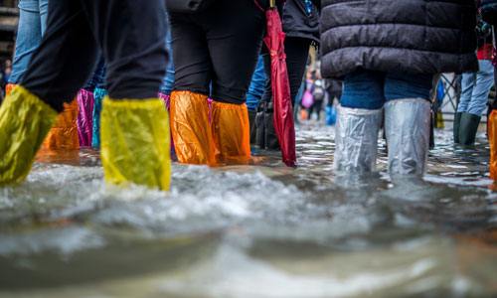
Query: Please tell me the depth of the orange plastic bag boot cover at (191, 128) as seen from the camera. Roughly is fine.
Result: Approximately 262 cm
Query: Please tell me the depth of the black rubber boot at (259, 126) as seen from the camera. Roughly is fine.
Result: Approximately 369 cm
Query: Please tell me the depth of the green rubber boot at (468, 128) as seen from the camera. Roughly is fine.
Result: Approximately 431 cm
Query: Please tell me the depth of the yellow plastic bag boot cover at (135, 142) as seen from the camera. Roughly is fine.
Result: Approximately 195 cm
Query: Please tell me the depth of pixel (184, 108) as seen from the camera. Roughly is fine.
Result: Approximately 262 cm
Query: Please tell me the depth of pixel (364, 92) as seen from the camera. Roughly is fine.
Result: Approximately 244 cm
